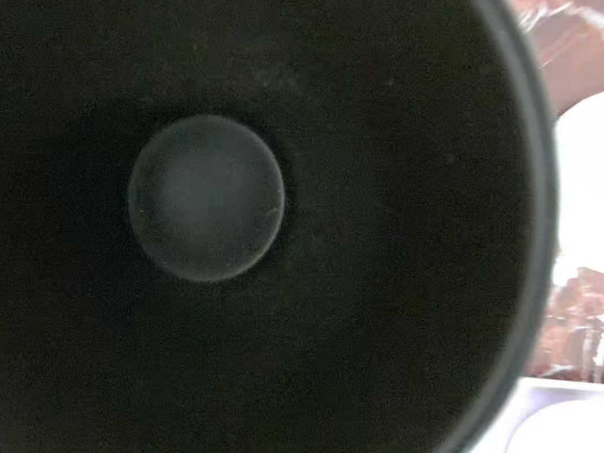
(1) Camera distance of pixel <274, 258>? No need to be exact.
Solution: ~14 cm
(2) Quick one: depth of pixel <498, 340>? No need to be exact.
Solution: ~6 cm
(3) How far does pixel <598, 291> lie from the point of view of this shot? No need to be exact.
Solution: ~29 cm
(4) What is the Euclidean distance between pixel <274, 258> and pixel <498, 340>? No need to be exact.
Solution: ~9 cm
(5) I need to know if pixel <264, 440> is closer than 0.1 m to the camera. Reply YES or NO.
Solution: YES
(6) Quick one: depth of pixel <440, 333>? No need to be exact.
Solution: ~7 cm
